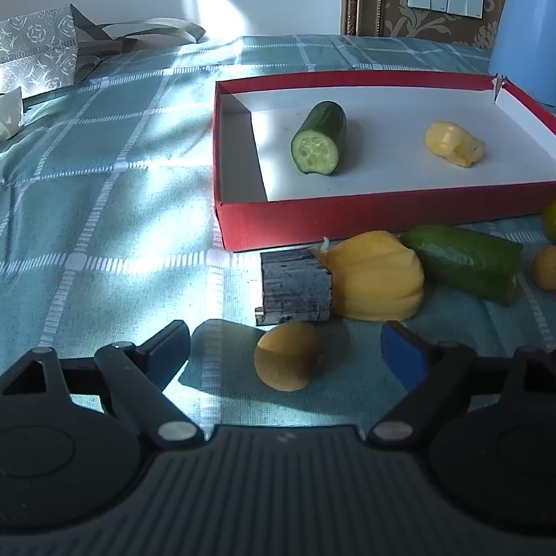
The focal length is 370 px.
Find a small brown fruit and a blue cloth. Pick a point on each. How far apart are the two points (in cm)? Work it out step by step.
Small brown fruit: pixel (288, 362), depth ≈ 14.2 cm
Blue cloth: pixel (51, 219), depth ≈ 22.7 cm
Difference across the image ≈ 18.1 cm
Depth difference = 22.7 - 14.2 = 8.5 cm
Distance = √(difference across the image² + depth difference²) = √(18.1² + 8.5²) = 20.0 cm
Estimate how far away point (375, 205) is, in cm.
19.2
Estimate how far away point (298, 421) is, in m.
0.138
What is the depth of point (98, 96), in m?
0.390
